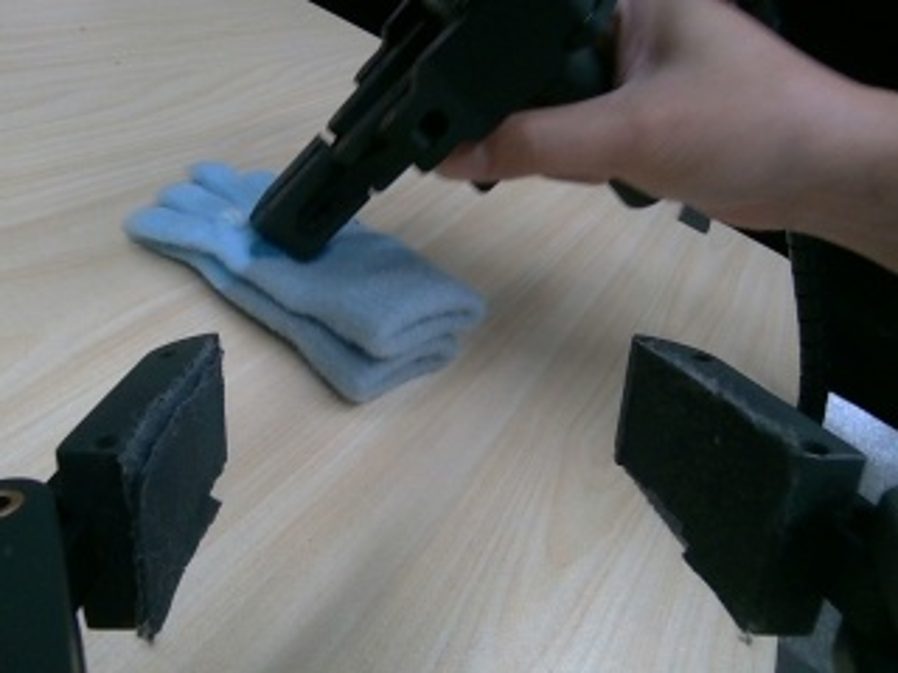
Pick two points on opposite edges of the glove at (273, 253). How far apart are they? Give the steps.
Physical size ≈ 13.2 cm
Opposite edges: (173, 187), (441, 365)
Size in pixels = √((441 - 173)² + (365 - 187)²) = 322 px
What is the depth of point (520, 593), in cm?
17.4
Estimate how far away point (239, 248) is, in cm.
21.8
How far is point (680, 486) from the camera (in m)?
0.086
